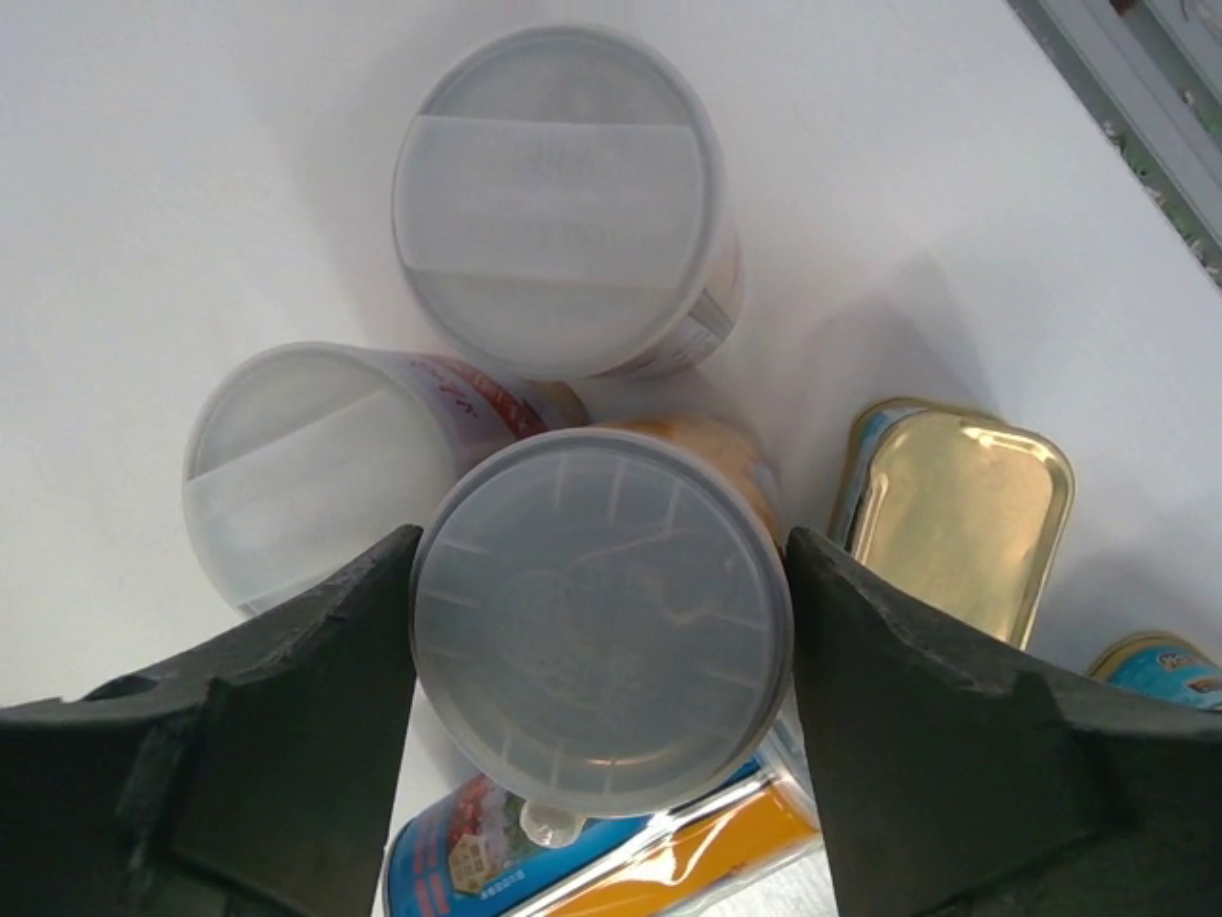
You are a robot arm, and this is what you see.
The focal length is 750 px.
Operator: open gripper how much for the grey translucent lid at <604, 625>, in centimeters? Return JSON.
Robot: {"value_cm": 6.3}
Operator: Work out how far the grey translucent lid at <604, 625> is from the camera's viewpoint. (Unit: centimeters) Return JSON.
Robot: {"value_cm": 12.1}
